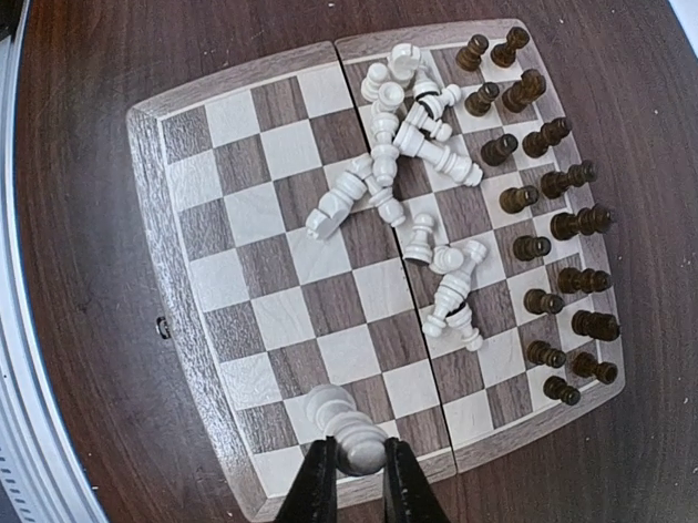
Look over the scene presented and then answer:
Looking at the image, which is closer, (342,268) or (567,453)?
(342,268)

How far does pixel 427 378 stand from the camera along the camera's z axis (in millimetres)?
209

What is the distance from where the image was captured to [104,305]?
0.737 feet

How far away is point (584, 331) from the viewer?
0.662 ft

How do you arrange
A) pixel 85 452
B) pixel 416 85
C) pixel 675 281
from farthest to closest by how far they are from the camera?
pixel 675 281, pixel 85 452, pixel 416 85

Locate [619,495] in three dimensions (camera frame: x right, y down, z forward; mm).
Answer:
(255, 223, 242)

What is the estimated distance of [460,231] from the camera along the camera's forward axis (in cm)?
21.2

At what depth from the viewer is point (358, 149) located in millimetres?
209

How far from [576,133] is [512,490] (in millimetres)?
282

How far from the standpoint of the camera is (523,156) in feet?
0.70

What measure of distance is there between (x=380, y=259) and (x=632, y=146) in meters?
0.25

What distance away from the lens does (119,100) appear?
0.23 meters

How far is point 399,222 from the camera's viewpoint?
0.20 m

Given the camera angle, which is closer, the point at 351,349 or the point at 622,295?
the point at 351,349

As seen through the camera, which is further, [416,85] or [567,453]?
[567,453]

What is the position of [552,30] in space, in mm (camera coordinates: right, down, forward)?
(172, -196, 245)

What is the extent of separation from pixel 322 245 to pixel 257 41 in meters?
0.16

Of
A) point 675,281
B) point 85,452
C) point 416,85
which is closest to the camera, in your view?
point 416,85

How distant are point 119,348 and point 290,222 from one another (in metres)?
0.15

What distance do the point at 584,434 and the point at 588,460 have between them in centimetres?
2.9

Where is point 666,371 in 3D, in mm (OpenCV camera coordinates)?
(287, 101, 246)

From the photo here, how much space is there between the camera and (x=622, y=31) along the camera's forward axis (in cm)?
25.0

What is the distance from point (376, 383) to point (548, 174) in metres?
0.17
